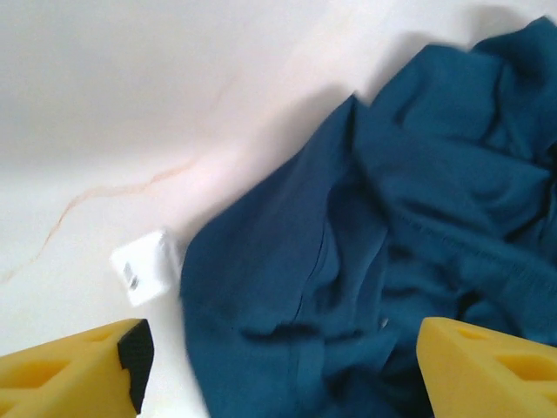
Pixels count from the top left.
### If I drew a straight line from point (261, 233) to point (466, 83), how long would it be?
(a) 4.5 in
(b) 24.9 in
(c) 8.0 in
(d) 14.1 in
c

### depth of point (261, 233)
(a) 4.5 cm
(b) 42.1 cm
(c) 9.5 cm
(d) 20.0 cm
d

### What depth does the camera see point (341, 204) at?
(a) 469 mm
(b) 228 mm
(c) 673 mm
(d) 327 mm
b

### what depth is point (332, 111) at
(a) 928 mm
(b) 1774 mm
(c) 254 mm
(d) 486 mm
c

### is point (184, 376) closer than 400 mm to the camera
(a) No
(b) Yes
b

